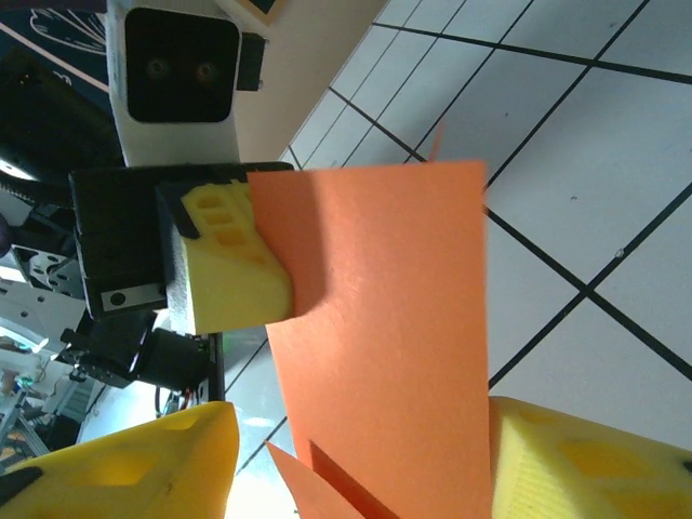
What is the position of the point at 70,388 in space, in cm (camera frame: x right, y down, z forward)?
(-80.1, 36.3, 123.3)

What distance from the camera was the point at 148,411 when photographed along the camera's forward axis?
591 millimetres

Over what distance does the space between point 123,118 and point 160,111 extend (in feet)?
0.045

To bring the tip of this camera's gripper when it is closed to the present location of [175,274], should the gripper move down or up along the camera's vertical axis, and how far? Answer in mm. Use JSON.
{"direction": "up", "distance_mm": 31}

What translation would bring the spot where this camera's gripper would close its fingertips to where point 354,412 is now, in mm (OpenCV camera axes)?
(0, 7, 26)

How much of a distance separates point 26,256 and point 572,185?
1.093ft

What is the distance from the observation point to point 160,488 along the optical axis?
0.061m

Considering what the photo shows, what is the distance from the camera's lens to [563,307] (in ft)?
0.636

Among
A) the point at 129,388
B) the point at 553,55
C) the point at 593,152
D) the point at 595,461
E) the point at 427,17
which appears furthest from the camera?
the point at 129,388

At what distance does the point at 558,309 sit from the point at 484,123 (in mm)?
154

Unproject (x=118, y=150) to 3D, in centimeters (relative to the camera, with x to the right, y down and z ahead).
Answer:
(-12.6, -6.3, 23.5)

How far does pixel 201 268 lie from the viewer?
134 millimetres

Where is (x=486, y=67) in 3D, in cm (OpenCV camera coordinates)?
(10.7, -14.9, 32.2)

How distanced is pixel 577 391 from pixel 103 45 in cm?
67.9

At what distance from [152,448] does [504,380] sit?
0.171 metres

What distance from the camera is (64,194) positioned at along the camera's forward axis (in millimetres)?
222

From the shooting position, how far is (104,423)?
77.3cm

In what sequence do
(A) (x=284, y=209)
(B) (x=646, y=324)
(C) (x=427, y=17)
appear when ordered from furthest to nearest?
(C) (x=427, y=17) → (B) (x=646, y=324) → (A) (x=284, y=209)

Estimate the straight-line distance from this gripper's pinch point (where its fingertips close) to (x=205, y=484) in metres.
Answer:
0.032

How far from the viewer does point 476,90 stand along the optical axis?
1.046ft

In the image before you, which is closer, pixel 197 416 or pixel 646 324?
pixel 197 416

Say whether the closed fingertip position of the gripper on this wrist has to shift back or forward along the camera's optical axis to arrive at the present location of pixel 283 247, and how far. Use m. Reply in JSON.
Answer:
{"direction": "forward", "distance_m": 0.038}

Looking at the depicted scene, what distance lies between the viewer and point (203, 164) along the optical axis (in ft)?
0.601

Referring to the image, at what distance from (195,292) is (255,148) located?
591mm

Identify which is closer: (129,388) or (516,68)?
(516,68)

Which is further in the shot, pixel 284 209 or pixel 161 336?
pixel 161 336

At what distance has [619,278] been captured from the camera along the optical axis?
7.09 inches
